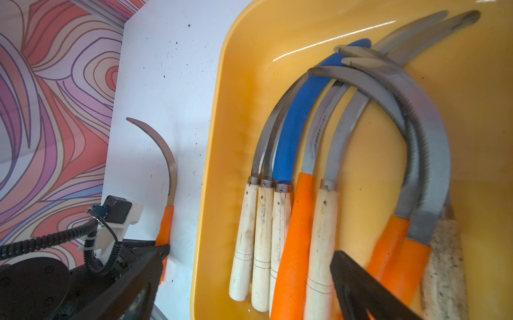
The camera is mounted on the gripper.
left shift needed to align gripper with the shallow yellow plastic tray near (284, 35)?

no

would 10 centimetres of forward travel leave the gripper short of the shallow yellow plastic tray near (284, 35)

yes

How far must I translate sideways so my jaws align with the blue blade near (310, 90), in centimeters? Digits only. Count right as positive.

6.9

Along the direction of approach, how far does the blue blade near (310, 90) lie ahead of the tips, in centimeters? Digits only.

15.3

